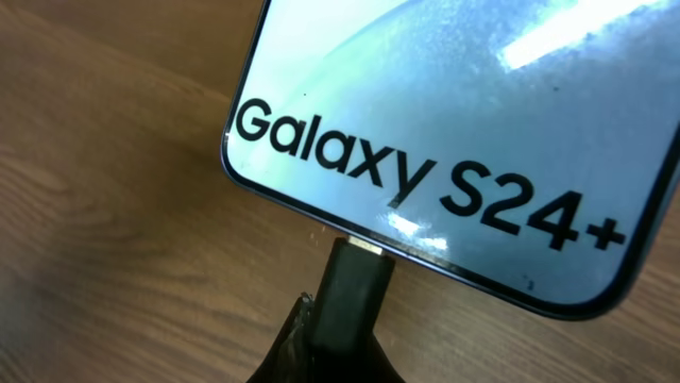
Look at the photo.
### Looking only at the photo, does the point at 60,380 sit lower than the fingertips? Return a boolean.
True

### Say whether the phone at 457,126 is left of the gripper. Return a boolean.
False

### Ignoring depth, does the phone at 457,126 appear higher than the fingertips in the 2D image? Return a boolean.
True

